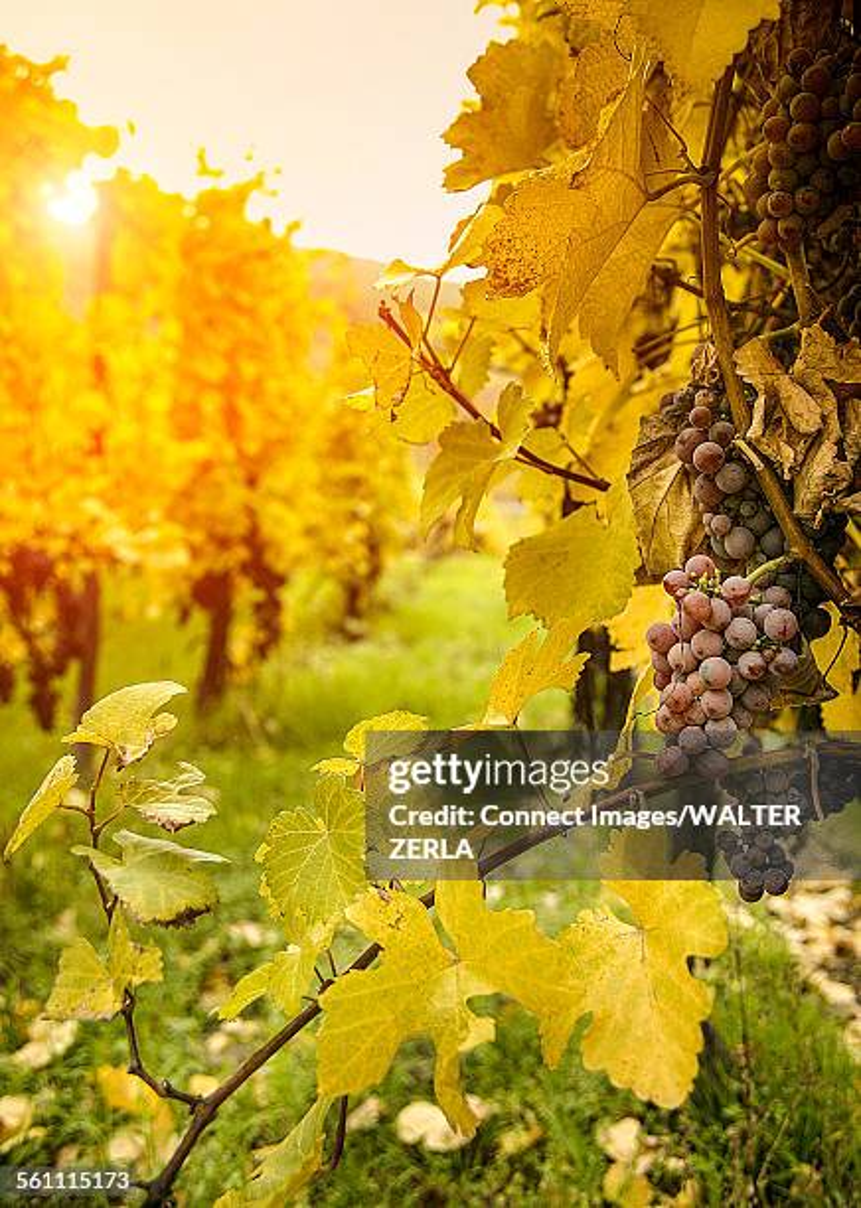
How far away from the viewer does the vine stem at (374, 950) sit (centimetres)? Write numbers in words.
Seventy-six centimetres
